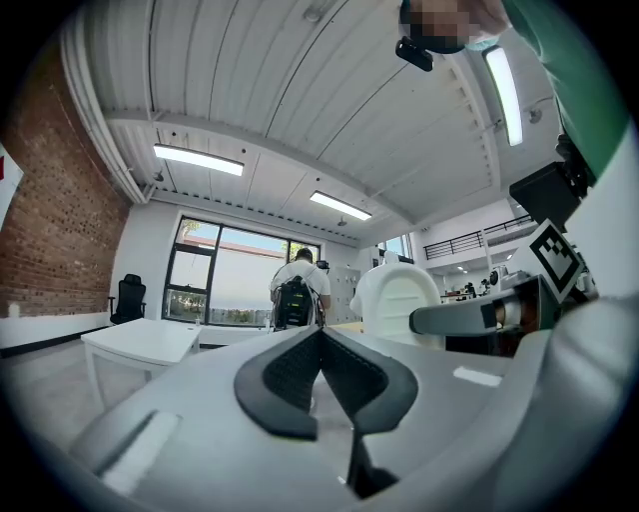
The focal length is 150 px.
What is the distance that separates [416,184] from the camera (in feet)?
6.87

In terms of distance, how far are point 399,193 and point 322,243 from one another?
2237mm

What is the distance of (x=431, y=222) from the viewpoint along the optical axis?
271.5 centimetres

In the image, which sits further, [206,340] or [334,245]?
[334,245]

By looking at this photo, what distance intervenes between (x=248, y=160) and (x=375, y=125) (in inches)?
65.28

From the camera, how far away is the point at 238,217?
2913 millimetres

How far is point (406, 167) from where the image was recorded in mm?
1799

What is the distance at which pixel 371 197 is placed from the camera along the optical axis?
2241 millimetres

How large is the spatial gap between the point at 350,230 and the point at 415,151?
2.56 metres

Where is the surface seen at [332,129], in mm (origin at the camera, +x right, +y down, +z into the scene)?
(173, -1348, 1391)

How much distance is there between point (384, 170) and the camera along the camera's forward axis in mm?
1917

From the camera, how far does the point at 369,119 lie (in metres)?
1.23

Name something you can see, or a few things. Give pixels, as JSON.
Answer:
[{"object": "soap dish", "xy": [397, 297]}]

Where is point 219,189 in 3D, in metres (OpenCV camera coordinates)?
(-1.759, -1.116, 2.315)

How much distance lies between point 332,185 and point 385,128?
45.46 inches

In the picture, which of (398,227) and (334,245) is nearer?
(398,227)

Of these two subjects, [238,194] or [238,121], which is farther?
[238,194]

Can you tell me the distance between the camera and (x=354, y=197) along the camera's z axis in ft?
8.45
